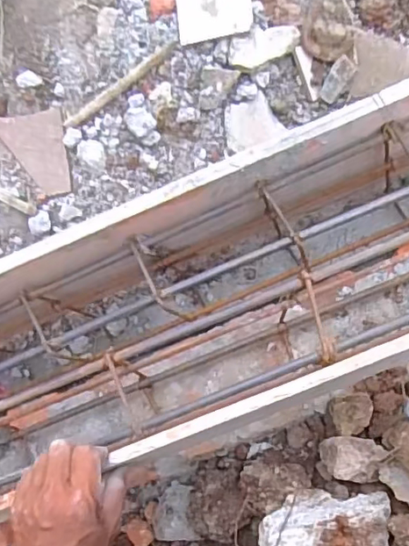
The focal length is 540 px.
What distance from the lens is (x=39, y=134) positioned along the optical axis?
842mm

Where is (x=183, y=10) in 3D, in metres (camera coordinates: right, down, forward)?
(-0.022, -0.327, 0.782)

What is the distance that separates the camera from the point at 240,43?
76.8 centimetres

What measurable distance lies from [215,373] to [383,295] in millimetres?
234

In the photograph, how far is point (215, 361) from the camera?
69.6 cm

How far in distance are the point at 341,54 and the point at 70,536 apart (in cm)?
67.2

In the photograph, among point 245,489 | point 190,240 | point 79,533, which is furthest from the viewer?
point 190,240

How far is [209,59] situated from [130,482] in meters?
0.563

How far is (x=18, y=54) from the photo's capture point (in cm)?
84.5

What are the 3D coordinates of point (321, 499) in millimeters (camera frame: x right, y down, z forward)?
(130, 252, 558)

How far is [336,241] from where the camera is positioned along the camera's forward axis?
0.785 metres

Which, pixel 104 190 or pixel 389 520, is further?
pixel 104 190

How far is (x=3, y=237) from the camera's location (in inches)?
34.45

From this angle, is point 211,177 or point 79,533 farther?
point 211,177

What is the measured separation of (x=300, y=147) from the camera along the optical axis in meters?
0.580

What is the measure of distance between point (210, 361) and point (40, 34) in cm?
50.4

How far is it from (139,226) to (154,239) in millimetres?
31

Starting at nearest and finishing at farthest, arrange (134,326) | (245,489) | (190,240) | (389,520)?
(389,520), (245,489), (190,240), (134,326)

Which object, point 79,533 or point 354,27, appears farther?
point 354,27

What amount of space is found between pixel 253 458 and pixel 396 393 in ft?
0.635

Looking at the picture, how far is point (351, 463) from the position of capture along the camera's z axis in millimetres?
563

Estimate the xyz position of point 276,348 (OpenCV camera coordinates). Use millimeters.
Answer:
(93, 100, 679)

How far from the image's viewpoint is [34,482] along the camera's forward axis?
42.8 cm
